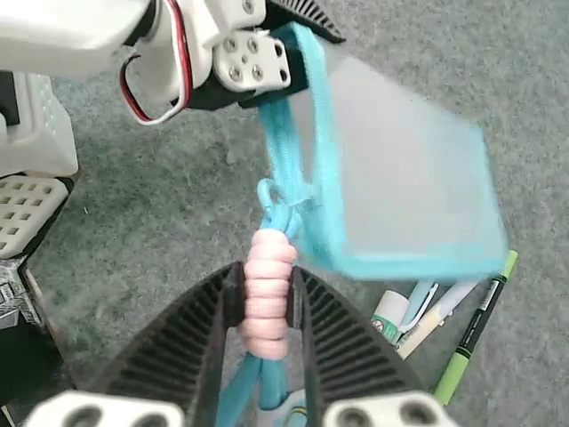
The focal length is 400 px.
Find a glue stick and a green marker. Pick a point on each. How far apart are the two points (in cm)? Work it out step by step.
Glue stick: pixel (392, 307), depth ≈ 29.5 cm
Green marker: pixel (455, 369), depth ≈ 30.2 cm
Gap across the image ≈ 6.9 cm
Depth gap = 30.2 − 29.5 = 0.7 cm
Total distance = √(gap across the image² + depth gap²) = √(6.9² + 0.7²) = 6.9 cm
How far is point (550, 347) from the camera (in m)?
0.33
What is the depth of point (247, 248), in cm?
29.6
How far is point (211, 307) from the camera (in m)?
0.11
